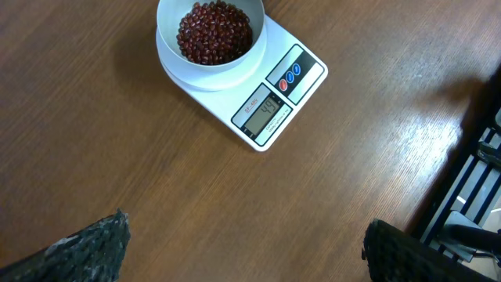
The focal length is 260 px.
lateral/vertical alignment correction for the scale bowl located at (169, 15)
Use cm.
9.6 centimeters to the left; 7.5 centimeters up.
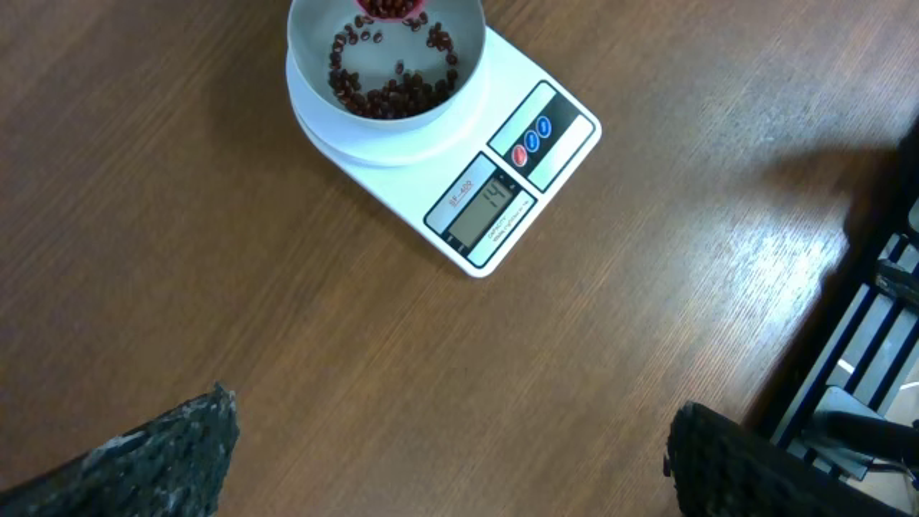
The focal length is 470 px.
lateral/vertical alignment correction for the blue MODE button located at (543, 127)
Use cm.
6.2 centimeters to the right; 0.8 centimeters up.
